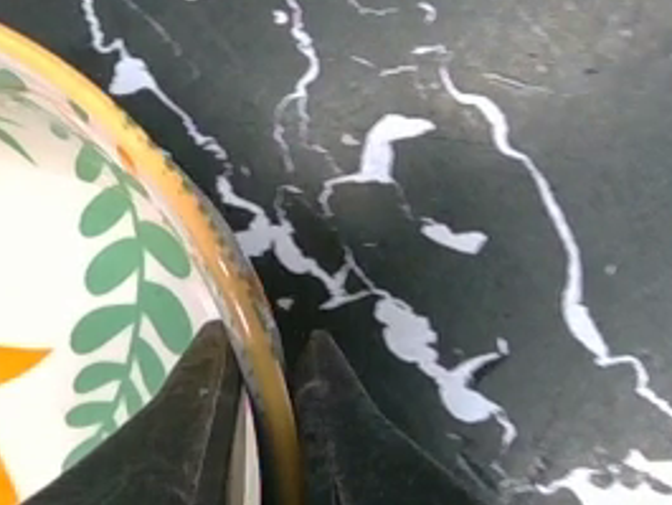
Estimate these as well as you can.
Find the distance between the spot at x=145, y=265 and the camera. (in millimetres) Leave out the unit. 170
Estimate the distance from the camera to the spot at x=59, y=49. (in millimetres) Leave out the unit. 186
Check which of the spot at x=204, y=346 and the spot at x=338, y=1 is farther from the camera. spot at x=338, y=1
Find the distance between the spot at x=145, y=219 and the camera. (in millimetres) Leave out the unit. 168
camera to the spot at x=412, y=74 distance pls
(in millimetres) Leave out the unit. 181
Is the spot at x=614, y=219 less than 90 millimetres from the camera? Nope
